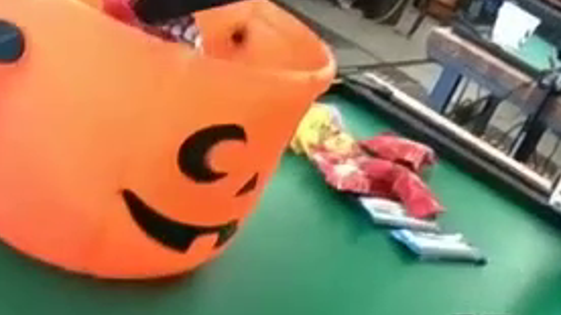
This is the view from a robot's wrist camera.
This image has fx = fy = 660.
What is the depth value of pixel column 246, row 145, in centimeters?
Estimated at 30.9 centimeters.

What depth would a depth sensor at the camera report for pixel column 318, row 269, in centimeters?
43.0 centimeters or so.

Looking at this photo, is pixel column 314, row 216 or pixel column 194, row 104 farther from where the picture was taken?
Pixel column 314, row 216, I'd say.

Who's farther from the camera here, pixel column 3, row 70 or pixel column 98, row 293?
My answer is pixel column 98, row 293.

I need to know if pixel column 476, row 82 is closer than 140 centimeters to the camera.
No.

